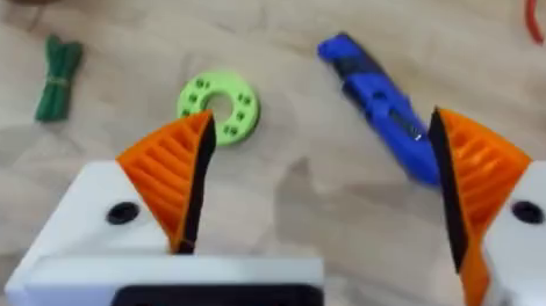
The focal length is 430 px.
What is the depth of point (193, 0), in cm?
52.3
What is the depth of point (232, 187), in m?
0.477
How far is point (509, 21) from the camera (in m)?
0.532
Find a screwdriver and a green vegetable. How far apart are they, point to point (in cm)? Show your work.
Screwdriver: at (380, 110), depth: about 45.8 cm
Green vegetable: at (58, 75), depth: about 48.0 cm
Offset in the image plane: about 36.3 cm
Depth offset = 48.0 - 45.8 = 2.2 cm
Straight-line distance = sqrt(offset in the image plane^2 + depth offset^2) = sqrt(36.3^2 + 2.2^2) = 36.4 cm
